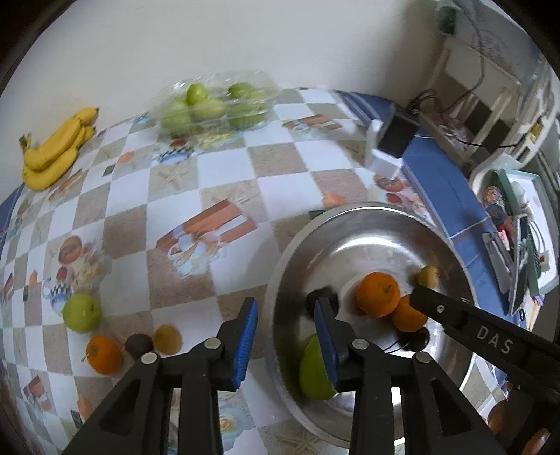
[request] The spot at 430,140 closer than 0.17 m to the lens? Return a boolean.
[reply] False
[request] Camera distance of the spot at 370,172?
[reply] About 0.266 m
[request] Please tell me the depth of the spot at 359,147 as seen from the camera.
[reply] About 0.289 m
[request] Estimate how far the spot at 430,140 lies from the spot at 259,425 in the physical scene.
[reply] About 0.562 m
